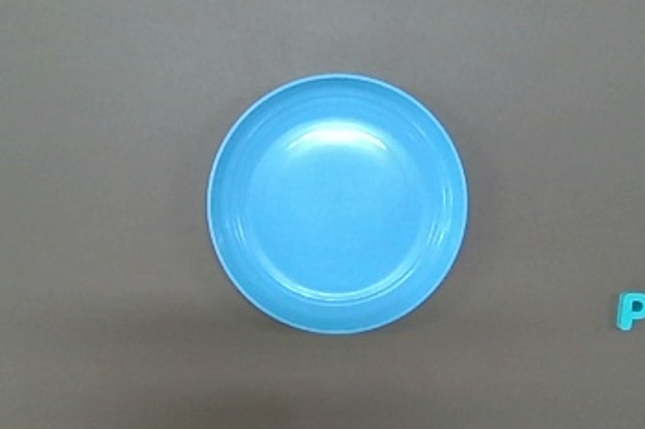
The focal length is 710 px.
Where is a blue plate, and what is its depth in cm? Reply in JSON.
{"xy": [336, 191], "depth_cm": 55.7}
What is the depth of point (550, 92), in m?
0.551
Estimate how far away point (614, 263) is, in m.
0.573
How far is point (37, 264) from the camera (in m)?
0.568
